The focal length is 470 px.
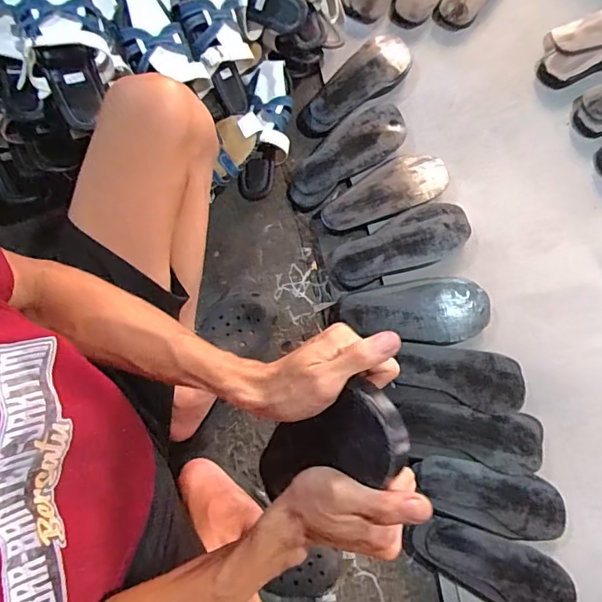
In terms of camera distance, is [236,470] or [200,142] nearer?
[200,142]

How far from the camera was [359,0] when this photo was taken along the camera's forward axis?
0.92 metres

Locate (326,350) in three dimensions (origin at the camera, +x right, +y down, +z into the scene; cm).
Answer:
(2.0, 3.9, 37.6)

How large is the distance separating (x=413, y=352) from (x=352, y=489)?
0.41 metres

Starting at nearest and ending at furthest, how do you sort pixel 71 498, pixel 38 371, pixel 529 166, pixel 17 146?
pixel 38 371, pixel 71 498, pixel 17 146, pixel 529 166

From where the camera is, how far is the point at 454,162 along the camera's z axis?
85.4cm

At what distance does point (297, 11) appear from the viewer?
0.79m

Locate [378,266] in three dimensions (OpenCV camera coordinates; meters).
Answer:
(0.125, -0.056, 0.768)

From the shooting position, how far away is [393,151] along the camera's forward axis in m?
0.84

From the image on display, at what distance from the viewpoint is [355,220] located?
0.80m

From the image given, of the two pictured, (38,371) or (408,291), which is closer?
(38,371)

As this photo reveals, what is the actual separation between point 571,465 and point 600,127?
0.60m

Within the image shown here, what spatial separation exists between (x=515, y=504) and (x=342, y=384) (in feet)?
1.75

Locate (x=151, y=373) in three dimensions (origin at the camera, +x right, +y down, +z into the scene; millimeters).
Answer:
(-135, 66, 429)

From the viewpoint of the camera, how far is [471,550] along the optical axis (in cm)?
71.2

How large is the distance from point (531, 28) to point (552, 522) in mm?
889

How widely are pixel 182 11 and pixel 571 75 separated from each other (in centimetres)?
70.7

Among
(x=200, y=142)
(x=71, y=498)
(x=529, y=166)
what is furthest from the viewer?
(x=529, y=166)

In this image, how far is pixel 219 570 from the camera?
15.70 inches

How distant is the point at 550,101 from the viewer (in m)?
0.89

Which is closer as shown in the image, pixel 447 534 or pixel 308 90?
pixel 447 534

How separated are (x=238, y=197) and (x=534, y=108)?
0.58m

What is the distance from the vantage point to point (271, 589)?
703mm
